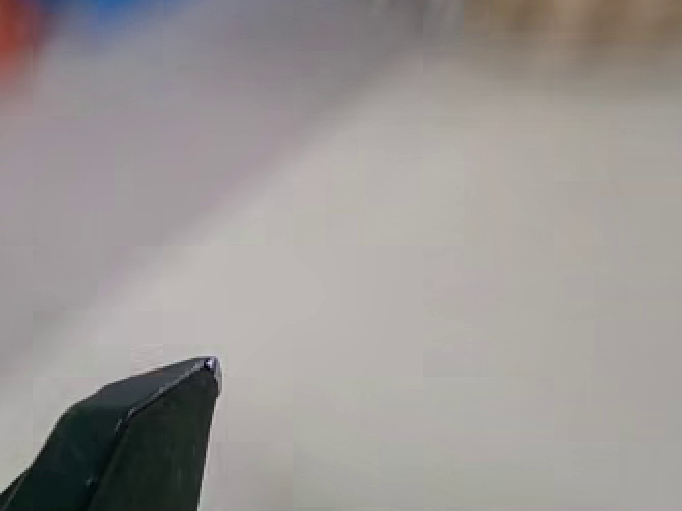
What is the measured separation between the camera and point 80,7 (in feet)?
1.587

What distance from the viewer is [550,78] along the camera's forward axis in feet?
1.213

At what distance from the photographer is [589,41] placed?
13.98 inches

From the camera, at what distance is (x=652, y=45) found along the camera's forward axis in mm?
373

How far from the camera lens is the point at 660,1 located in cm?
33.7

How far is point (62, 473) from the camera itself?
0.071 metres
